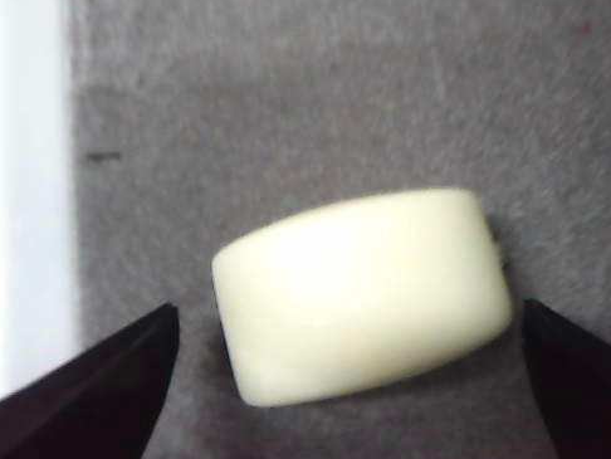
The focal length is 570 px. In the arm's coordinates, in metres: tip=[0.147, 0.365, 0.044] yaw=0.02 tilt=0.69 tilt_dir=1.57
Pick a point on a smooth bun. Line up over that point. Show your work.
Smooth bun: at (360, 291)
Spot straight below the gripper: (355, 321)
Gap right in the image ≈ 0.000 m
Gap up in the image ≈ 0.004 m
Image right, in the arm's axes = (cos(yaw), sin(yaw)) = (cos(0.02), sin(0.02)) = (1.000, 0.020)
Image up, in the arm's axes = (-sin(yaw), cos(yaw)) = (-0.020, 1.000)
Move = gap right · image right + gap up · image up = 0.000 · (1.000, 0.020) + 0.004 · (-0.020, 1.000) = (0.000, 0.004) m
Target = tip + move = (0.147, 0.365) + (0.000, 0.004) = (0.147, 0.369) m
Length of the move = √(0.000² + 0.004²) = 0.004 m
Lined up before moving (within 0.02 m)? 0.004 < 0.02, so yes
